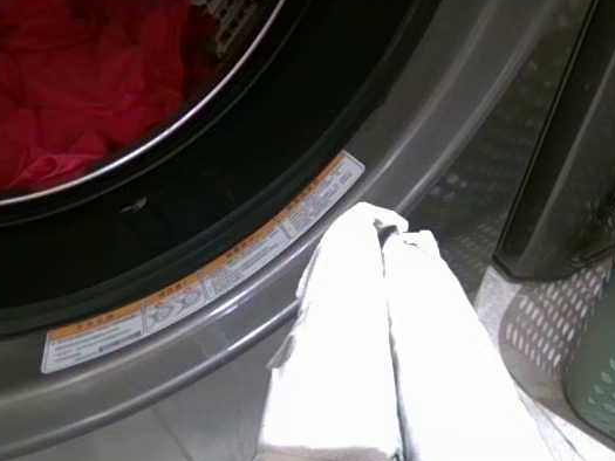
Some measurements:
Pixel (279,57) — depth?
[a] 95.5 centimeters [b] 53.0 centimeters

b

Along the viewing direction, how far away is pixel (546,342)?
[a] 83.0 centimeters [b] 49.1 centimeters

a

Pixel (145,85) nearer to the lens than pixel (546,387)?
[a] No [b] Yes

b

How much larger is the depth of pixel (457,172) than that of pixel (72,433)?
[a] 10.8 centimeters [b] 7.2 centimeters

a

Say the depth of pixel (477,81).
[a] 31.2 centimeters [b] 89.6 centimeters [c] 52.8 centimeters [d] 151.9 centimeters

c

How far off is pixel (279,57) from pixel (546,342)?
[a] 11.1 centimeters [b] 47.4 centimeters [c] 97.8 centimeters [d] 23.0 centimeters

b

